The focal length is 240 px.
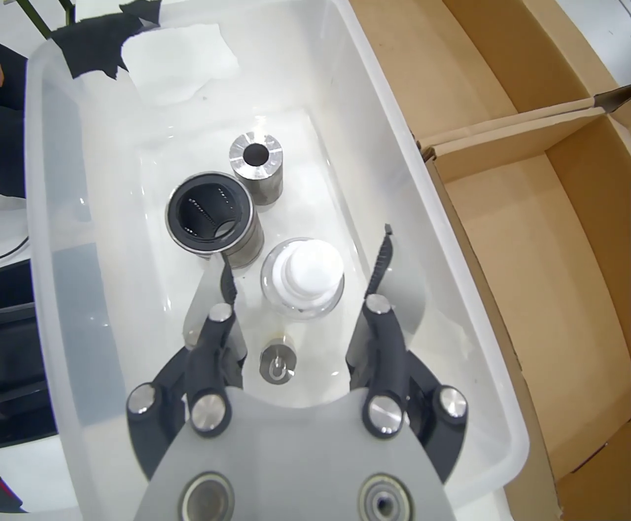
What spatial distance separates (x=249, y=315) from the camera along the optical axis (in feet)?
0.639

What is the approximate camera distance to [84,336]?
0.363 ft

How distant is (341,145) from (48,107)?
19.5cm

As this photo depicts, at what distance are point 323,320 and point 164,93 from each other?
0.716ft

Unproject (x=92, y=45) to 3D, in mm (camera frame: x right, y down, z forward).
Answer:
(-129, -124, 131)

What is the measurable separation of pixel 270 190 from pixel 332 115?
0.288 ft

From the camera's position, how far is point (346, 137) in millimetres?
188

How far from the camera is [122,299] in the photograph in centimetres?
18.8

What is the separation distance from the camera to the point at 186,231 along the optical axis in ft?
0.451

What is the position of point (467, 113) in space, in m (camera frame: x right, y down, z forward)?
(0.176, -0.147, 0.243)

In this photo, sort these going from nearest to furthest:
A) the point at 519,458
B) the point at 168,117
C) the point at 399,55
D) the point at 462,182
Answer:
the point at 519,458 < the point at 168,117 < the point at 462,182 < the point at 399,55

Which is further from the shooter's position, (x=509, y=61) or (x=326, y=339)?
(x=509, y=61)

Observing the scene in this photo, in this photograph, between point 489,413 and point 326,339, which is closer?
point 489,413

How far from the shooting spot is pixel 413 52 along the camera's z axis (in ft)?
0.836

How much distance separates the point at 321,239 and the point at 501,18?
0.322m

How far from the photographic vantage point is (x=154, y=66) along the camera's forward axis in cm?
15.5

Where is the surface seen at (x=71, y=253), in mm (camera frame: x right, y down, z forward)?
(-121, 2, 118)

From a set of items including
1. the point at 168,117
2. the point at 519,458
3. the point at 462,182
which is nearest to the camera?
the point at 519,458

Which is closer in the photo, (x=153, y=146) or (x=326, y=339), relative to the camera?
(x=326, y=339)

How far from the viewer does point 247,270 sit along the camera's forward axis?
0.661 feet

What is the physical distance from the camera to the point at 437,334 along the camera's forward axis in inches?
5.53

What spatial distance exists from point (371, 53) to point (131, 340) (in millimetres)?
262

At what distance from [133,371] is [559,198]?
0.439m
